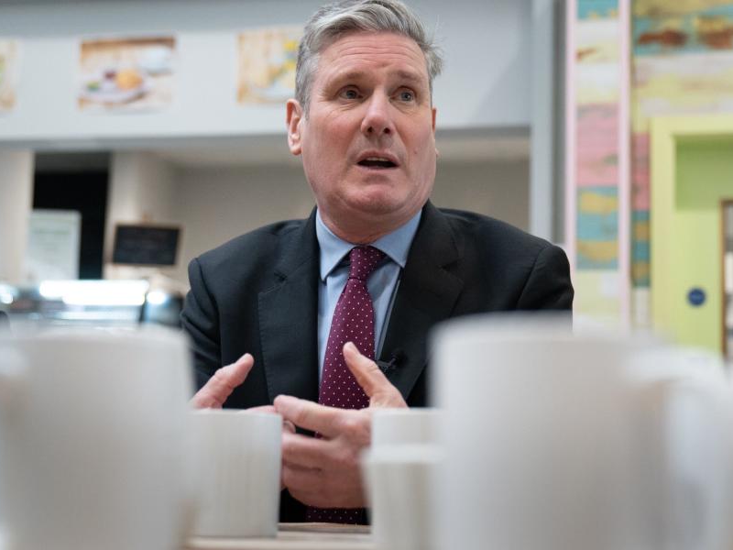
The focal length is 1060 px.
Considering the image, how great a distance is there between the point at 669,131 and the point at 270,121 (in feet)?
5.62

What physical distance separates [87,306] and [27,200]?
1153mm

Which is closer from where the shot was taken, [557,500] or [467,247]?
[557,500]

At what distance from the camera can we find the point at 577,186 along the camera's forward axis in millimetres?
3928

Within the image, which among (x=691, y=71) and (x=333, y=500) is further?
(x=691, y=71)

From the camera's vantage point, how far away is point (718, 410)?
1.63 ft

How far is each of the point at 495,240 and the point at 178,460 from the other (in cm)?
124

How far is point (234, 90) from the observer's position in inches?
188

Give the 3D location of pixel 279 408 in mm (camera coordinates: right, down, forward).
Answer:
(-79, 121, 960)

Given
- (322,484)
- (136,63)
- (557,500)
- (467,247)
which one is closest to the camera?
(557,500)

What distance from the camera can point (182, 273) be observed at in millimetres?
8233

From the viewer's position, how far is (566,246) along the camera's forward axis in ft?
12.9

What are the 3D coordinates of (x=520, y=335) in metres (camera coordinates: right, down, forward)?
(0.07, 0.03, 0.49)

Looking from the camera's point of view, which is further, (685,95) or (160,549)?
(685,95)

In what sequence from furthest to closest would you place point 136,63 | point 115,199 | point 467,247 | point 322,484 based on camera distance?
point 115,199, point 136,63, point 467,247, point 322,484

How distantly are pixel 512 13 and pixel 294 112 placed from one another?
108 inches

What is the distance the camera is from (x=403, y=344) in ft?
5.15

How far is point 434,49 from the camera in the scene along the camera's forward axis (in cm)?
193

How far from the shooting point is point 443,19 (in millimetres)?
4622

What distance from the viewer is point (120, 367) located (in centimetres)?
53

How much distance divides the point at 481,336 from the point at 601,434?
0.07 meters

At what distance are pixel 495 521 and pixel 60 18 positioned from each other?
4.92 m

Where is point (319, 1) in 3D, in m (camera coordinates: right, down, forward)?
(-0.21, -1.23, 4.75)
